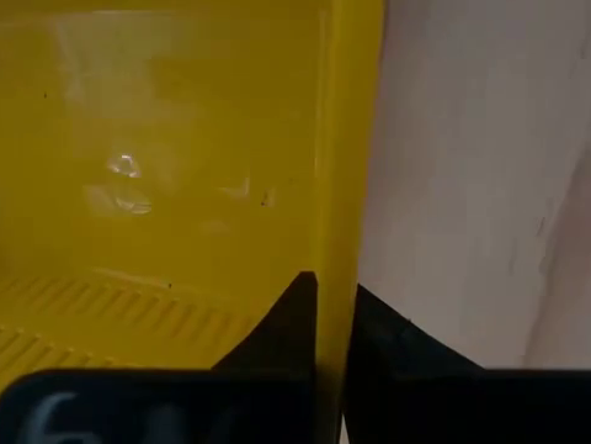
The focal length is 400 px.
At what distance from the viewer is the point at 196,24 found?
174 mm

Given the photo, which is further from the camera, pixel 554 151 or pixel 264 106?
pixel 554 151

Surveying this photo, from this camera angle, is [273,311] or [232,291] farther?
[232,291]

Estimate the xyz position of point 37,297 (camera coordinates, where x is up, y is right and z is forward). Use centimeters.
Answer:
(-4.0, -13.7, 20.9)

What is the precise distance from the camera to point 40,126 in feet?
0.678

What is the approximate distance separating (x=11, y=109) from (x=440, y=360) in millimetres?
240

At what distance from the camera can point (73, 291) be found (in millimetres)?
213

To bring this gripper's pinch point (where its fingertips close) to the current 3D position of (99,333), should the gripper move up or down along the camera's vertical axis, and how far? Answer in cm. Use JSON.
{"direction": "down", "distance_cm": 3.3}

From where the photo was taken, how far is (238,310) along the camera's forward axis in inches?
7.95

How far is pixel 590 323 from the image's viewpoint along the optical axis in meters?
0.239

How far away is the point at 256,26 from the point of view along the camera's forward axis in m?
0.169

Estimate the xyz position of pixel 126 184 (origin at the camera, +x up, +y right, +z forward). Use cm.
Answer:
(1.9, -8.7, 20.4)

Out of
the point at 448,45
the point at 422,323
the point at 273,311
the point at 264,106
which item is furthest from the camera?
the point at 422,323

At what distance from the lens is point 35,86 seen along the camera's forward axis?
0.659 feet

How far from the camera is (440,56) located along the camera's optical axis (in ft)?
0.695

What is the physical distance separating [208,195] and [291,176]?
0.043 meters

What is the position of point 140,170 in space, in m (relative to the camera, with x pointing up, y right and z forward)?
(0.026, -0.078, 0.200)

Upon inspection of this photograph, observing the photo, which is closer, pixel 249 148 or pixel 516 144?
pixel 249 148

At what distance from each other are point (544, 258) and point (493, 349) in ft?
0.213

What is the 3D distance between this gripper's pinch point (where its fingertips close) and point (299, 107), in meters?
0.096

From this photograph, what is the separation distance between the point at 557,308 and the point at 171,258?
0.746 ft

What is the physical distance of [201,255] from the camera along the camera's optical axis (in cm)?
20.4

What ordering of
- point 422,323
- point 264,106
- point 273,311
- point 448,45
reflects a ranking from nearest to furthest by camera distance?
1. point 273,311
2. point 264,106
3. point 448,45
4. point 422,323

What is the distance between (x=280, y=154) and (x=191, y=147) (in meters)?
0.044

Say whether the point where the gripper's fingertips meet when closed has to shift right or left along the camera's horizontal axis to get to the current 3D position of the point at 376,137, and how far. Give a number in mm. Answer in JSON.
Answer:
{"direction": "right", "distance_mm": 36}

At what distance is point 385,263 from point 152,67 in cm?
16.6

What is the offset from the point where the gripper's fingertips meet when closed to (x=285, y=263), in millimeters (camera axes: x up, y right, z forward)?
(0, -14, 86)
